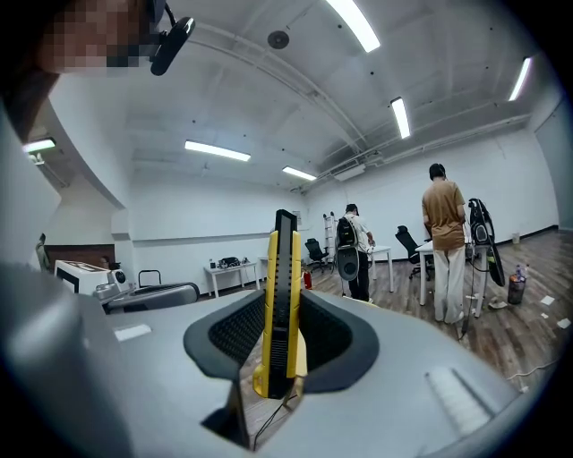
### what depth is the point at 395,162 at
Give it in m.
Roughly 2.66 meters

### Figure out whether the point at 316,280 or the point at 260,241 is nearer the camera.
The point at 316,280

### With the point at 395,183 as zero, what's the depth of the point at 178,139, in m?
Roughly -0.89 meters

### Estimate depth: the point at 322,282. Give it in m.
Roughly 2.70 meters

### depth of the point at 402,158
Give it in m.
Roughly 2.51 meters

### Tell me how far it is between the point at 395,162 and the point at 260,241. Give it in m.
Roughly 4.16 meters

